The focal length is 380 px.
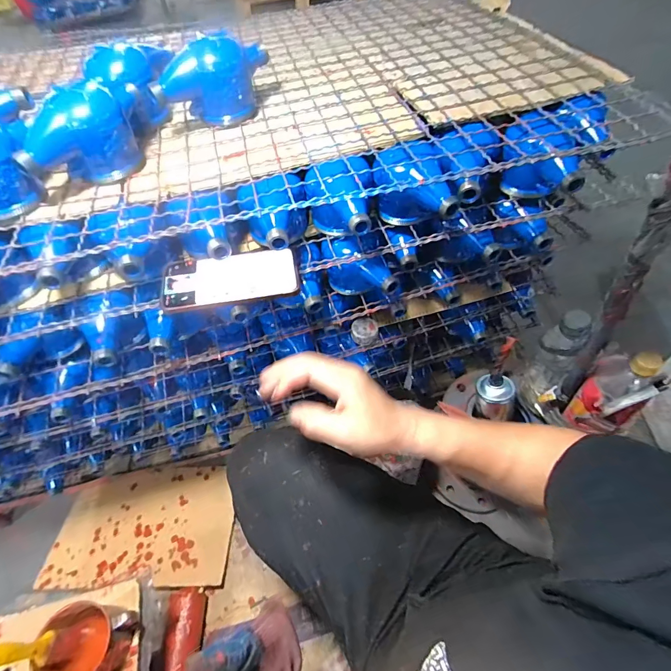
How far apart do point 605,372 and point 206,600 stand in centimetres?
82.9

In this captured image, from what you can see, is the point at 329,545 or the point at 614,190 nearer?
the point at 329,545

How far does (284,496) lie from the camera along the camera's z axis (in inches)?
17.88

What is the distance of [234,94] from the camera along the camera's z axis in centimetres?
48.2

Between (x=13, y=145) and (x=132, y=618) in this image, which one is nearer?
(x=13, y=145)

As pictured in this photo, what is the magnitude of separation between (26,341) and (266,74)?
1.691 feet

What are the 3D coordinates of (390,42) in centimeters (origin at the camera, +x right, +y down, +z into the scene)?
(9.0, -48.2, 63.0)

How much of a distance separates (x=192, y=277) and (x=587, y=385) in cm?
55.0

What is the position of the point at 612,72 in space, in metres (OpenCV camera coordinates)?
(0.363, -0.345, 0.502)

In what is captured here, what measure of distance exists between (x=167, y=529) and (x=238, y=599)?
216 mm

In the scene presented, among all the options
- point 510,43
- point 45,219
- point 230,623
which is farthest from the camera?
point 230,623

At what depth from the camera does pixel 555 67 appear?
0.52 m

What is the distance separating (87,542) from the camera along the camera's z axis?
2.683ft

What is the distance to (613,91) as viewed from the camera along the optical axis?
0.48 meters

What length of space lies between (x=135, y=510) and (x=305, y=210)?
78.7 cm

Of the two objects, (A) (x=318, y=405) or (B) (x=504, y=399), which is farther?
(B) (x=504, y=399)

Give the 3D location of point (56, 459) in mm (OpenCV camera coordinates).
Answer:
(-495, 221, 678)

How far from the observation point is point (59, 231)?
0.43 meters

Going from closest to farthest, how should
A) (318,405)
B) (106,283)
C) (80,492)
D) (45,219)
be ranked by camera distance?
1. (318,405)
2. (45,219)
3. (106,283)
4. (80,492)

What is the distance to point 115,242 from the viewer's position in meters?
0.36

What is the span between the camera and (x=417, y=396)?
35.36 inches

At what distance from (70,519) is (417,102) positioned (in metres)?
1.06

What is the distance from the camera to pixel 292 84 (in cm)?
57.2
